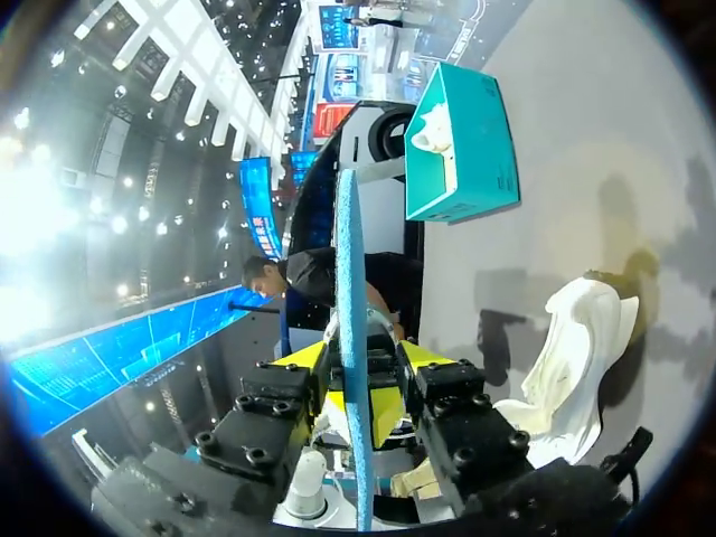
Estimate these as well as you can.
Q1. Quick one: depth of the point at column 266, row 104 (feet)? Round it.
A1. approx. 18 ft

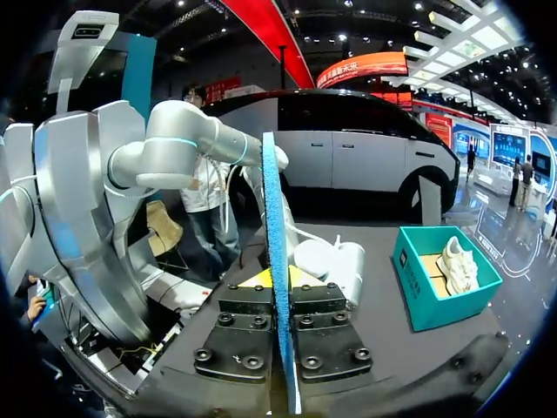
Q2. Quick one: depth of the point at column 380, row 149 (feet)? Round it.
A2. approx. 7 ft

